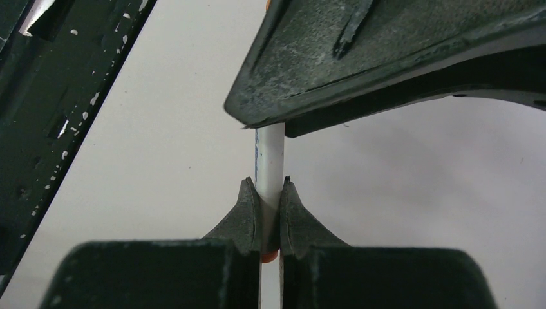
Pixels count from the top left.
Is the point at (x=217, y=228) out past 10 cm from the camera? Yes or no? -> no
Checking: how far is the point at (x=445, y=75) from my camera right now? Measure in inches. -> I'd estimate 4.0 in.
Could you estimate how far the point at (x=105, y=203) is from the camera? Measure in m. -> 0.224 m or so.
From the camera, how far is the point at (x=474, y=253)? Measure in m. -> Somewhere near 0.404 m.
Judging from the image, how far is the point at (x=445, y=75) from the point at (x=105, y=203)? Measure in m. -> It comes to 0.245 m.
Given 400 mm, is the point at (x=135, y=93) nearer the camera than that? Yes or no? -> yes
